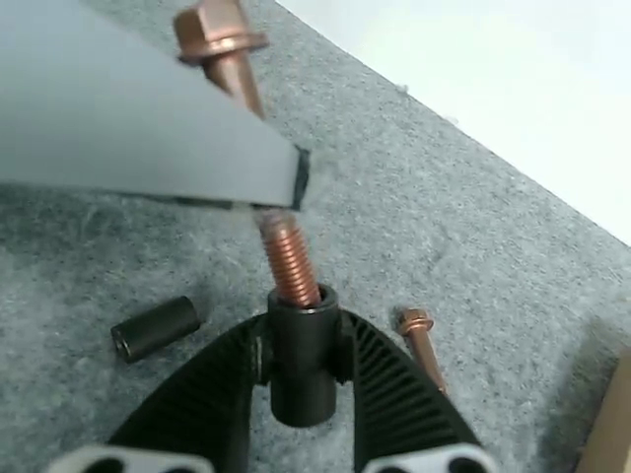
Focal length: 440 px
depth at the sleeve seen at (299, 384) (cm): 12
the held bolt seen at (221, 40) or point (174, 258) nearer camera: held bolt seen at (221, 40)
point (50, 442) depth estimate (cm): 16
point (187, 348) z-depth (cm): 20
